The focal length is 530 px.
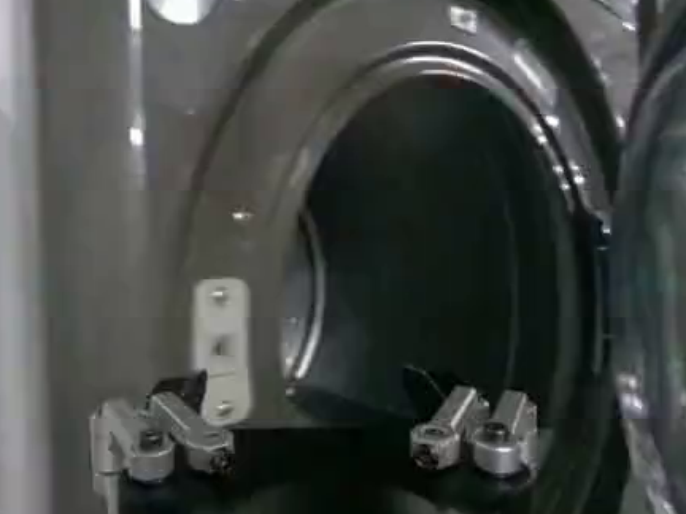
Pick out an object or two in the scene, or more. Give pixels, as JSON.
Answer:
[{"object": "latch plate", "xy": [224, 335]}, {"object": "dark drum", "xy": [445, 246]}]

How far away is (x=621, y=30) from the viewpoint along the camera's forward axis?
57.9cm

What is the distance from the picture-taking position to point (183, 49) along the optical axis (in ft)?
0.940

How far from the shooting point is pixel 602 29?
55.1cm

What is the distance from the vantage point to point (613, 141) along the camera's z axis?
55.8 cm

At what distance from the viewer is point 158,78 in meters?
0.282

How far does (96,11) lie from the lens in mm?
261

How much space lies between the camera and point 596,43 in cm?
53.9
